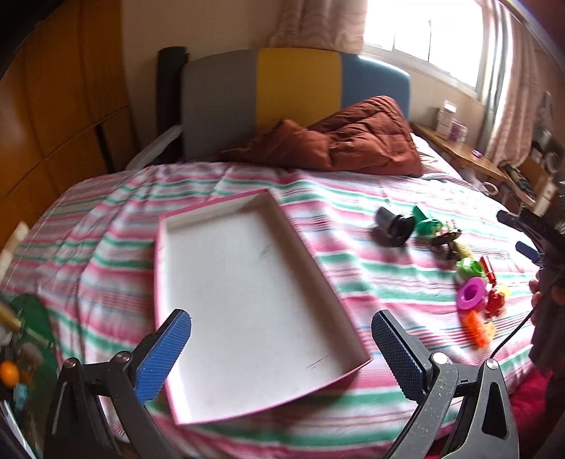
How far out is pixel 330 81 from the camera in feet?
2.424

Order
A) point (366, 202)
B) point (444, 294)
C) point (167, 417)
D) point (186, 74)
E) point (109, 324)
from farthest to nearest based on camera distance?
1. point (186, 74)
2. point (366, 202)
3. point (444, 294)
4. point (109, 324)
5. point (167, 417)

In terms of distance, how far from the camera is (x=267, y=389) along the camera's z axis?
0.581 ft

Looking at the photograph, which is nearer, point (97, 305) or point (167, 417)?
point (167, 417)

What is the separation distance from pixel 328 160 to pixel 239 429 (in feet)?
1.609

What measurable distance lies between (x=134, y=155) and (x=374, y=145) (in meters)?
1.394

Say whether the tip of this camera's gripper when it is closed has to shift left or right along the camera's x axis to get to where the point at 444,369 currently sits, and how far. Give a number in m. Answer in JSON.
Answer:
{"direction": "right", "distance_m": 0.060}

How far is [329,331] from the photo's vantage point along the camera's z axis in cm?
22.0

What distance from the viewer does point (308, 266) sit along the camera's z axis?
0.266m

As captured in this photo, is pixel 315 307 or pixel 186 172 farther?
pixel 186 172

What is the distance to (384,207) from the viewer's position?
1.086 feet

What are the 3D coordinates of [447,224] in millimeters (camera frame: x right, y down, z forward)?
(302, -41, 305)

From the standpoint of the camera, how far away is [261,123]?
868mm

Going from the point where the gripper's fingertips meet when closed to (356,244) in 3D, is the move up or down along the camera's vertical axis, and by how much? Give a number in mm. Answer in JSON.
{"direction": "up", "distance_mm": 38}

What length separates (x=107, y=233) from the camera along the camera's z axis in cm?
31.6

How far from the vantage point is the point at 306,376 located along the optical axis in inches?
7.35

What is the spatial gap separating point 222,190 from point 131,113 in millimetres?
1280

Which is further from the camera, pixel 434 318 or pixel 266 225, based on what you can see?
pixel 266 225

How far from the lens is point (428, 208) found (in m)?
0.407

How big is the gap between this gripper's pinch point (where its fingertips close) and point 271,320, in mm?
110

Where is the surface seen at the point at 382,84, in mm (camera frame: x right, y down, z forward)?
(478, -762, 724)

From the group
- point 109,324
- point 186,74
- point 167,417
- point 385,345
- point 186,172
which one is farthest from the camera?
point 186,74

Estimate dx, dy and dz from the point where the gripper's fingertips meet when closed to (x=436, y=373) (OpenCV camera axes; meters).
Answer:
(0.057, 0.012, -0.077)

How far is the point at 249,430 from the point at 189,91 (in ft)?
3.861

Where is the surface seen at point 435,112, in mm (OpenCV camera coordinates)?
(1041, -906, 963)

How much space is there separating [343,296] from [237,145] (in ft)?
3.007

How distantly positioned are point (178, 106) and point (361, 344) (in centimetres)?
119.9
